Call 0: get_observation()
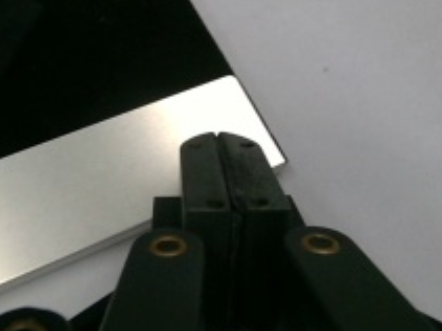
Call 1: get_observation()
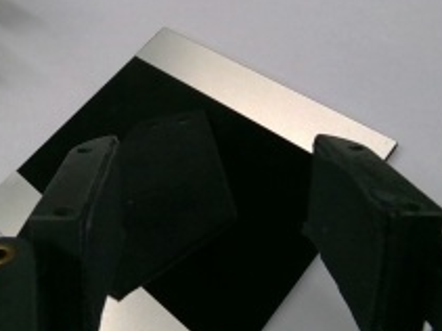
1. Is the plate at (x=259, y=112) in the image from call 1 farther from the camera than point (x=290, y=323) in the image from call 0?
yes
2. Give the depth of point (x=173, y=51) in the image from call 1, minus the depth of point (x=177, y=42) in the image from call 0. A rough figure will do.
15 cm
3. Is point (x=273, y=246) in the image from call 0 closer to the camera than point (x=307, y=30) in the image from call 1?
yes
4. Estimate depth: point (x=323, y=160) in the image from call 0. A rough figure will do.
13 cm
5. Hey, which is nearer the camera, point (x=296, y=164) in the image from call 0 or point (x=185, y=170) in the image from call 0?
point (x=185, y=170) in the image from call 0
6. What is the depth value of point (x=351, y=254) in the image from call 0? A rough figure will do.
7 cm
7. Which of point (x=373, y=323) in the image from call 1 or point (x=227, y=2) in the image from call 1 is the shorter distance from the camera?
point (x=373, y=323) in the image from call 1
